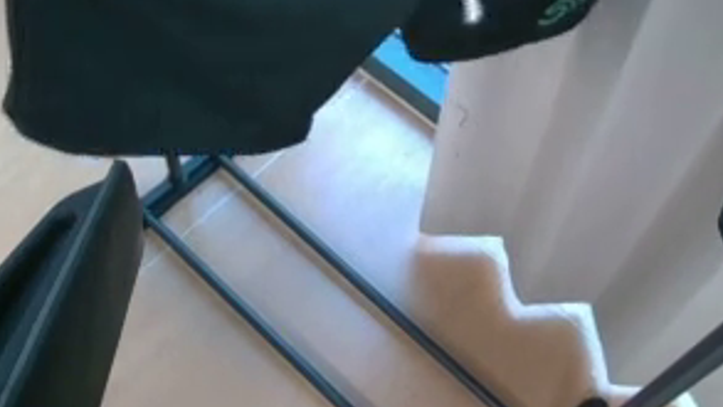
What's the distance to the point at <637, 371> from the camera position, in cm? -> Approximately 113.2 centimetres.
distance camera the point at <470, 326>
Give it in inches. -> Somewhere near 50.6 inches.
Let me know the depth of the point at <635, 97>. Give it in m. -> About 0.801 metres from the camera.
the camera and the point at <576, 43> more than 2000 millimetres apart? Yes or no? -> No.
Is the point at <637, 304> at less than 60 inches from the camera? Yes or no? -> Yes.
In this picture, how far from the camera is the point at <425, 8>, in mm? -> I'd say 615 millimetres.
